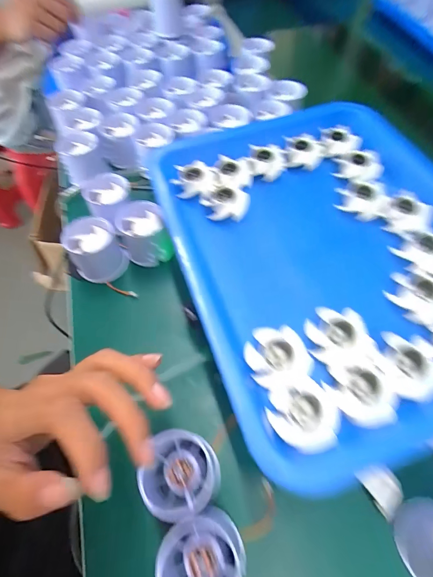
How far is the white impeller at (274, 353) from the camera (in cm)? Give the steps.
Endpoints: (246, 363), (303, 342)
Real size ≈ 4.5 cm
Size in the image = sqrt((303 - 246)^2 + (363 - 342)^2) = 61 px
Focal length ≈ 310 px
Distance = focal length * real size / size in the image = 310 * 4.5 / 61 = 22.9 cm
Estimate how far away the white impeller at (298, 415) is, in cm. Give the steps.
Endpoints: (302, 376), (303, 452)
Real size ≈ 5.1 cm
Size in the image = sqrt((303 - 302)^2 + (452 - 376)^2) = 76 px
Distance = focal length * real size / size in the image = 310 * 5.1 / 76 = 20.8 cm
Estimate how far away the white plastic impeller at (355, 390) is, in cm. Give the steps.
Endpoints: (352, 352), (376, 427)
Real size ≈ 5.6 cm
Size in the image = sqrt((376 - 352)^2 + (427 - 352)^2) = 79 px
Distance = focal length * real size / size in the image = 310 * 5.6 / 79 = 22.0 cm
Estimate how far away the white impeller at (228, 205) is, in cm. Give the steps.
Endpoints: (200, 201), (250, 201)
Real size ≈ 5.0 cm
Size in the image = 250 - 200 = 50 px
Distance = focal length * real size / size in the image = 310 * 5.0 / 50 = 31.0 cm
